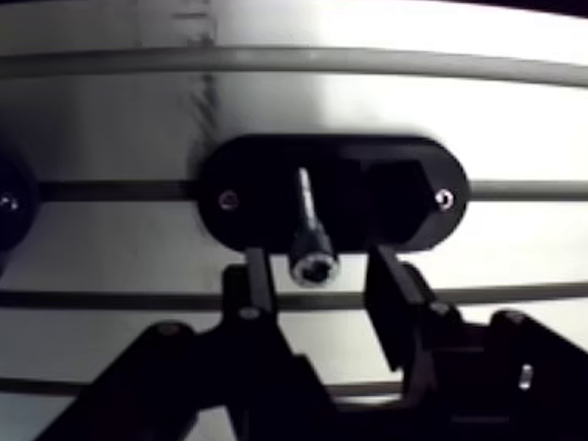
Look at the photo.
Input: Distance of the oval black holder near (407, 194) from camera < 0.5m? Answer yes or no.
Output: yes
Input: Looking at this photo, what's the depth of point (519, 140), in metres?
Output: about 0.228m
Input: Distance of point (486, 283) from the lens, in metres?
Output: about 0.254m
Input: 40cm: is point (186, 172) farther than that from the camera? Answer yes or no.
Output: no
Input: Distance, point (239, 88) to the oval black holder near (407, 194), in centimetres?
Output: about 7.4cm
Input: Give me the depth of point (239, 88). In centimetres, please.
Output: about 20.9cm
